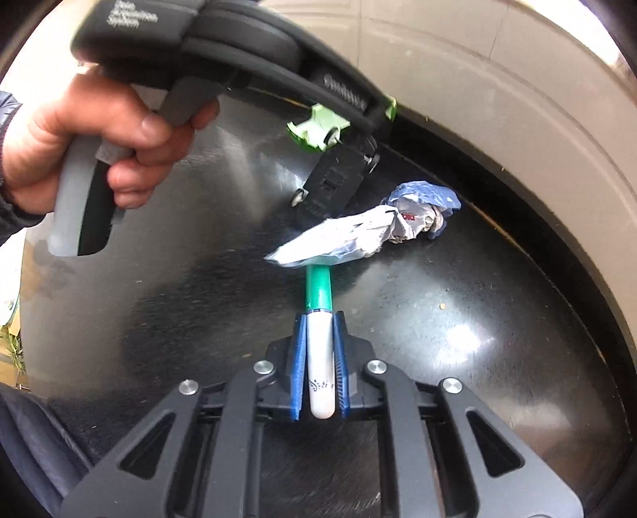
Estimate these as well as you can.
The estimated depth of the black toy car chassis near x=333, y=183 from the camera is 14.7 cm.
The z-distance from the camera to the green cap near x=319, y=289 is 12.7 cm.
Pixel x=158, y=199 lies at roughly 18.8 cm from the camera.
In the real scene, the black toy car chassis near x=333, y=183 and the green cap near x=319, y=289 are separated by 6.6 cm, point to point.
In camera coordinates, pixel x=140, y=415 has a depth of 10.9 cm.
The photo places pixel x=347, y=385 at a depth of 7.4 cm.
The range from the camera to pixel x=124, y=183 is 7.9 cm.
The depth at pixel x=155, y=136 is 7.2 cm.
